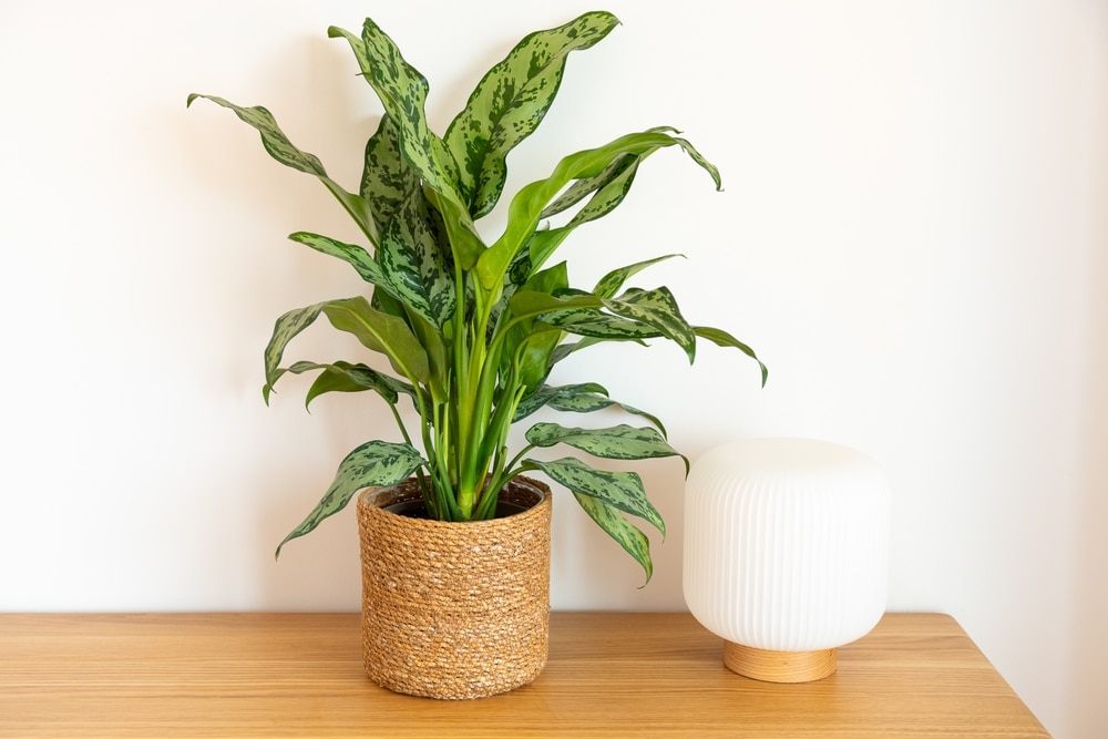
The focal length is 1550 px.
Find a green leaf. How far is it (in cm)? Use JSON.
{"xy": [554, 186], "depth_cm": 135.3}
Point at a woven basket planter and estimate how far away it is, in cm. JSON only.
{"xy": [455, 594], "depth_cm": 142.0}
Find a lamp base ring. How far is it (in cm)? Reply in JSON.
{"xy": [778, 664], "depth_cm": 148.3}
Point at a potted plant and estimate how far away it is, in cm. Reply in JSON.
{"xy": [476, 345], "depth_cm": 143.6}
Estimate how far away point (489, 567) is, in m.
1.42
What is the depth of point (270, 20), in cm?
156.8
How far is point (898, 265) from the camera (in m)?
1.61
